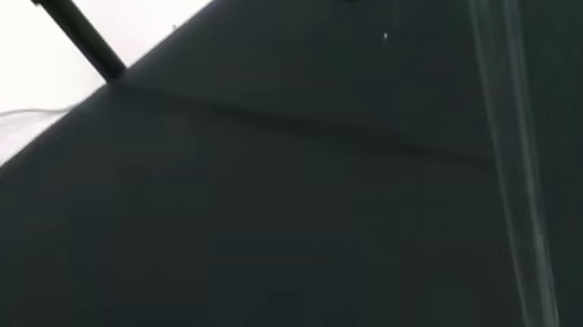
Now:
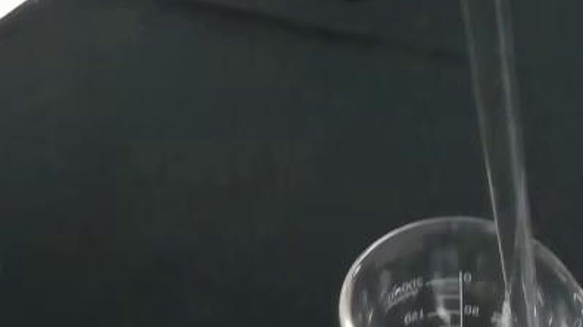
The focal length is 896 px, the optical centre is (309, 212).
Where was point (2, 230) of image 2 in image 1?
out of view
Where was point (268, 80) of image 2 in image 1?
[317, 186]
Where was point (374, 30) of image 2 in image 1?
[419, 136]
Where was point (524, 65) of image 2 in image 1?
[571, 172]
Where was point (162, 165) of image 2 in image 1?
[216, 273]
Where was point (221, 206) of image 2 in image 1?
[277, 315]
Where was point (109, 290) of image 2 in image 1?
out of view
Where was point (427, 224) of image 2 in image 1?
out of view
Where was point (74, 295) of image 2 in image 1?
out of view
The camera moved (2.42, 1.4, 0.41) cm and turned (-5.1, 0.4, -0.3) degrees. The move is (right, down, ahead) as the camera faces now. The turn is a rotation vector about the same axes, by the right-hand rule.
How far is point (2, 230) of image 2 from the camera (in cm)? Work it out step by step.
Same point in image 1: out of view, so can't triangulate
Depth by eye ~ 44.3 cm
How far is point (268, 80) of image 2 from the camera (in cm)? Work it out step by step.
Same point in image 1: (317, 186)
Lens distortion: small
Corrected for the turn = (317, 186) rotated by (5.1, -0.4, 0.3) degrees = (311, 106)
Disparity in x = 311 - 268 = 43 px
Pixels from centre = 311 - 309 = 2 px
Depth = (focal length * move right - pixels from centre * move ahead) / disparity = (896 * 2.42 - 2 * 0.41) / 43 = (2168.32 - 0.82) / 43 = 2167.5 / 43 = 50.4 cm
